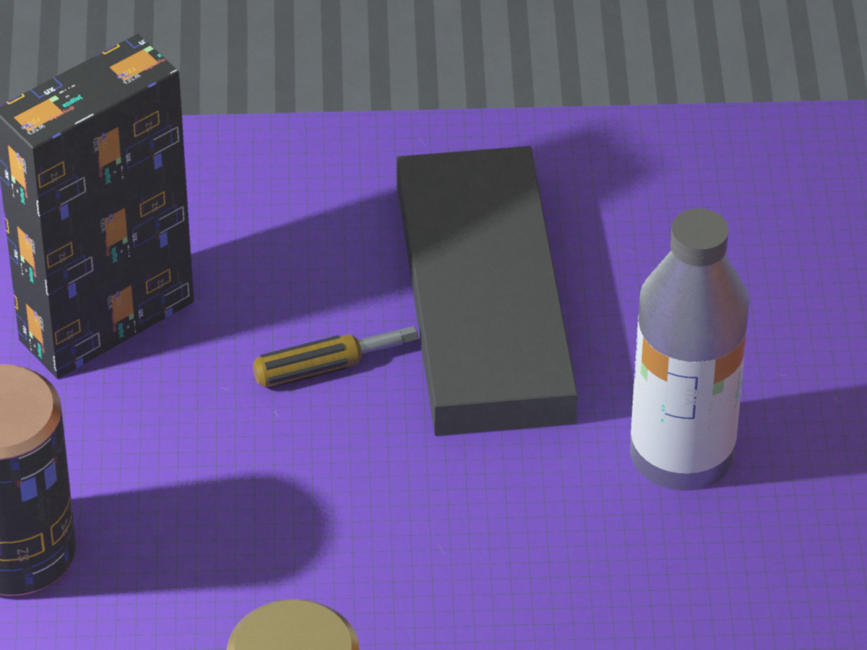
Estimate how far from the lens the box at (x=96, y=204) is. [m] 2.06 m
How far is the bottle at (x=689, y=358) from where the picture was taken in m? 2.00 m
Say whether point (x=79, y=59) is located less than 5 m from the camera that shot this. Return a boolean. True
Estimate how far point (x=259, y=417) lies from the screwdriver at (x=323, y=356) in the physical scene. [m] 0.05 m
